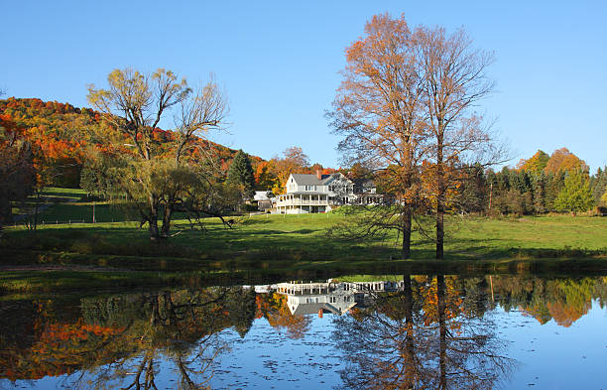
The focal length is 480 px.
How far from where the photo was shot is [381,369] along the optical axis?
9805 millimetres

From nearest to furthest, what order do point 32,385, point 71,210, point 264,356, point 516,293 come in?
point 32,385 < point 264,356 < point 516,293 < point 71,210

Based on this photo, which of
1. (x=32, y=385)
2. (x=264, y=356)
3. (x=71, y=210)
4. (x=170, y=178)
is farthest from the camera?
(x=71, y=210)

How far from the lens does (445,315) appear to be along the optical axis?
14.6m

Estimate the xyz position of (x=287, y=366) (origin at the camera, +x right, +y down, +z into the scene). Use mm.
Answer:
(-337, 3538, 9930)

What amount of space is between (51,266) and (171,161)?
10510 millimetres

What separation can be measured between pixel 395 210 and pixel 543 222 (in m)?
46.6

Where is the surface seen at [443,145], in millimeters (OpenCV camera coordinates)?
(7472, -2640, 25641)

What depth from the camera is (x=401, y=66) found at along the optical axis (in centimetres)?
2633

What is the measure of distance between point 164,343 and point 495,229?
48399 millimetres

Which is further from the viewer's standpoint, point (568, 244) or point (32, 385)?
point (568, 244)

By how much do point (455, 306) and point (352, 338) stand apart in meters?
5.24

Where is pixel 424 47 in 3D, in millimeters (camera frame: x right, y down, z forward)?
(6732, -8256, 26906)

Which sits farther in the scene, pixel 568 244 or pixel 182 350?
pixel 568 244

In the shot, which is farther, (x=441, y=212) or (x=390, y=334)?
(x=441, y=212)

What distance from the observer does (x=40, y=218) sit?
211ft

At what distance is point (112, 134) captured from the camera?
114ft

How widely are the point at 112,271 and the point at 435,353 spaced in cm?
1821

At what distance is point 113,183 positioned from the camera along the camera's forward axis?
107ft

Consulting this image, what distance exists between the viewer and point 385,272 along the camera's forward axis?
84.3ft

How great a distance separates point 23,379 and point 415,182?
20.0 metres

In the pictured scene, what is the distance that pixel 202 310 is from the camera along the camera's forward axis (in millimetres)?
15609

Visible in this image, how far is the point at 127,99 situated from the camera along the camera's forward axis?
114 feet
